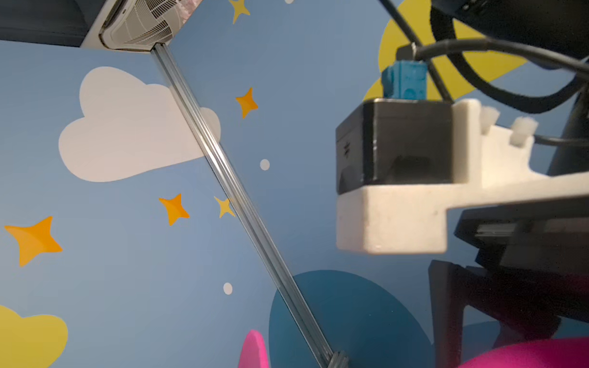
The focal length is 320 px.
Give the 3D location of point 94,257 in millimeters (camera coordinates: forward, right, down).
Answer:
(466, -309, 107)

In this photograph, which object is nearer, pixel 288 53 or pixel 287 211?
pixel 288 53

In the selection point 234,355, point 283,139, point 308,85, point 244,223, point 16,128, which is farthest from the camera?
point 244,223

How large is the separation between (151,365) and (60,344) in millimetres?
138

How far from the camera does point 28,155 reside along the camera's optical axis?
0.455 m

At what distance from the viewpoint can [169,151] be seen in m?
0.687

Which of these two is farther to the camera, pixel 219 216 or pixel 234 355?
pixel 219 216

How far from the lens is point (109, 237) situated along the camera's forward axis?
500 millimetres

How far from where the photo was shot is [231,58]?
2.384ft

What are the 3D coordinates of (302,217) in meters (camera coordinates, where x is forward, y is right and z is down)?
(0.752, 0.015, 0.079)

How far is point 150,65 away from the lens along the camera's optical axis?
74.9 centimetres

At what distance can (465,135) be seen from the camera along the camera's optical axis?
0.088 metres

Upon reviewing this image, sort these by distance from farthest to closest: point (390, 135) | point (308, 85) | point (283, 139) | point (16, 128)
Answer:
point (283, 139), point (308, 85), point (16, 128), point (390, 135)

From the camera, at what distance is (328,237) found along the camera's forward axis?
73.9 centimetres

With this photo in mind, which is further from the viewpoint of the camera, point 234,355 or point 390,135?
point 234,355

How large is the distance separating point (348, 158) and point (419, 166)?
2.4 centimetres

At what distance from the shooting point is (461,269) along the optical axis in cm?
14.9

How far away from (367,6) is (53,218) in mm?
596

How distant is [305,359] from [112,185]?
57.8 centimetres

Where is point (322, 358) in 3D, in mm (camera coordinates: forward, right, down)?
(795, 72, 421)

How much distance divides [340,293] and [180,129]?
51.6 centimetres

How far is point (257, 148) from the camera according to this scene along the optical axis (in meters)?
0.754

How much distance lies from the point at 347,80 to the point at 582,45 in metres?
0.520
